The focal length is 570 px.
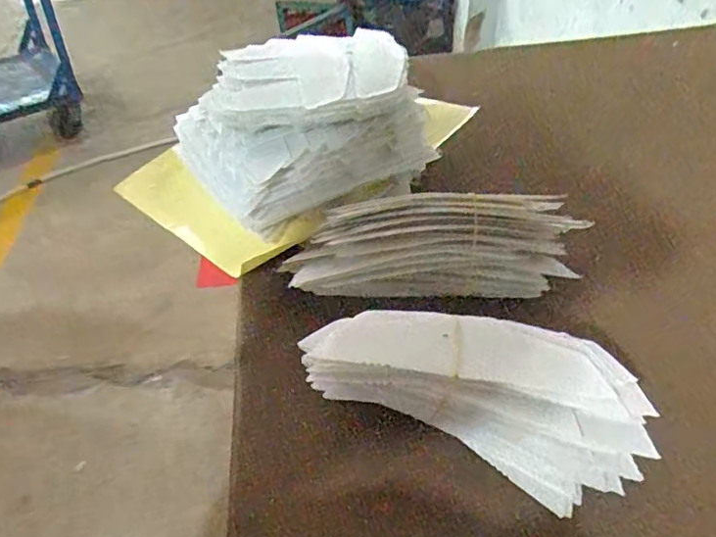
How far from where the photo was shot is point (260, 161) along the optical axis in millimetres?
497

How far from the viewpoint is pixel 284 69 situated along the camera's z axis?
55.4 cm

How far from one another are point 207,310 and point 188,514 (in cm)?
53.9

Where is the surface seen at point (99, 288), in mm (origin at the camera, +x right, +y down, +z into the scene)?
(-665, 52, 1476)

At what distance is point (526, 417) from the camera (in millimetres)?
347

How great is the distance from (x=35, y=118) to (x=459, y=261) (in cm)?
177.6

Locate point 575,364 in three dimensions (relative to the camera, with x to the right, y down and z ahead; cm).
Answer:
(13.7, 6.0, 36.0)

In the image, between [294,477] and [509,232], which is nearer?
[294,477]

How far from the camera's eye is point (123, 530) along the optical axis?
40.24 inches

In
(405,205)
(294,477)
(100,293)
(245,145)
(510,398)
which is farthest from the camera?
(100,293)

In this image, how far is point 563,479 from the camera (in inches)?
14.15

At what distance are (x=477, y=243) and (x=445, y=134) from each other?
0.151 metres

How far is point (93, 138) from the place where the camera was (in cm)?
180.4

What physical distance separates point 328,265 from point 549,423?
20.3 cm

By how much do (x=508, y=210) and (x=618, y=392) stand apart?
0.168 metres

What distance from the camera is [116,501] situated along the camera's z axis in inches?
42.97

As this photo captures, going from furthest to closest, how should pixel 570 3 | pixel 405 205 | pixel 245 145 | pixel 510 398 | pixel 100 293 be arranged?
pixel 100 293, pixel 570 3, pixel 245 145, pixel 405 205, pixel 510 398

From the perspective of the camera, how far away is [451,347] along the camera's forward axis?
14.47 inches

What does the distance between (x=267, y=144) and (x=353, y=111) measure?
7.8 centimetres

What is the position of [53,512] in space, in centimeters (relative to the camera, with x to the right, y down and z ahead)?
(-58.5, 47.0, 108.3)

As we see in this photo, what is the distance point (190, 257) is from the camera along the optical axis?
1493 mm

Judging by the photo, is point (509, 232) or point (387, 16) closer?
point (509, 232)

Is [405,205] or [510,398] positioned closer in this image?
[510,398]
